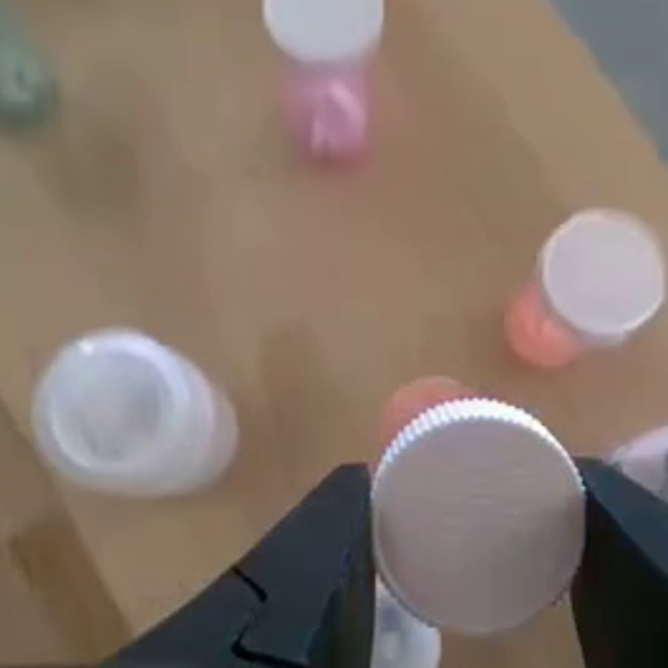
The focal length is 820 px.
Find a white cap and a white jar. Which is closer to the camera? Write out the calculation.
White cap: at (477, 497), depth ~ 9.5 cm
White jar: at (137, 434), depth ~ 15.9 cm
Compare the depths: 9.5 < 15.9
Answer: white cap
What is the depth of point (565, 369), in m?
0.230
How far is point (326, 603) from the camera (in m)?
0.067
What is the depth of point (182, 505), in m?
0.218
